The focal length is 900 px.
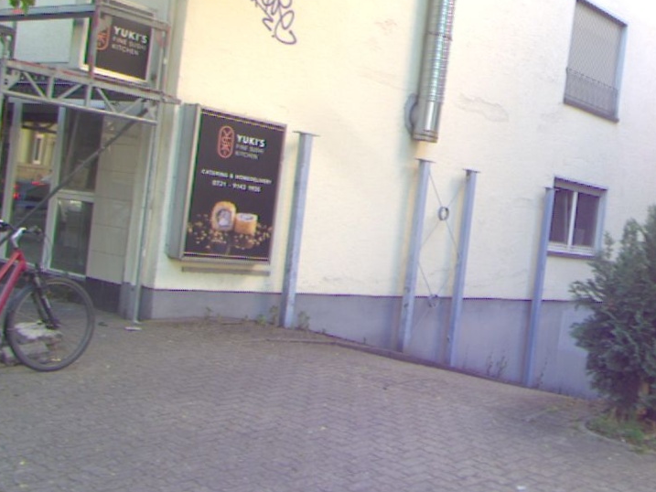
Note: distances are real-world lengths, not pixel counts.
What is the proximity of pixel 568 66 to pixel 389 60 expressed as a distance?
457 centimetres

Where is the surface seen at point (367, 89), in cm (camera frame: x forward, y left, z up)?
(1218, -54, 200)

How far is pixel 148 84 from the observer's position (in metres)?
10.5

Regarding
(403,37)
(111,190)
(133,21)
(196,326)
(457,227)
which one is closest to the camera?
(133,21)

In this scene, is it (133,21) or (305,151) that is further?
(305,151)

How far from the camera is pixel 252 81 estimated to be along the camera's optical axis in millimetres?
10932

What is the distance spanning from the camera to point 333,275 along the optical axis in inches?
477

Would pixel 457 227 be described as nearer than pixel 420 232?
No

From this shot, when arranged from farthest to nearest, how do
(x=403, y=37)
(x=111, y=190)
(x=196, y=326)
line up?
(x=403, y=37)
(x=111, y=190)
(x=196, y=326)

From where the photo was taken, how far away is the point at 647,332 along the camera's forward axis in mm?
6548

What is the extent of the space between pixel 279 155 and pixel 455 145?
11.6 ft

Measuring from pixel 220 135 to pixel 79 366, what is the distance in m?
3.28

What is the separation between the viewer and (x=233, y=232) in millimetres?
10658

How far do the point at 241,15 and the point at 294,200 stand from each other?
2147 millimetres

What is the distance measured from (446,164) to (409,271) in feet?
5.74

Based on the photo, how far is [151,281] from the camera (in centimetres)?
1041

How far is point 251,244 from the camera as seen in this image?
426 inches

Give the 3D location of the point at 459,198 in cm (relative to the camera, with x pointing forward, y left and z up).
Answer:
(1374, -199, 70)

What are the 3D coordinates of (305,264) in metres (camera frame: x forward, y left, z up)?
(11.78, 0.26, -0.23)

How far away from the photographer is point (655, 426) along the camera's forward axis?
693 cm

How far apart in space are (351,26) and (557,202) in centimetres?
583

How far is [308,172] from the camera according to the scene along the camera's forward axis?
37.1 feet

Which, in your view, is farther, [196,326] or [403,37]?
[403,37]
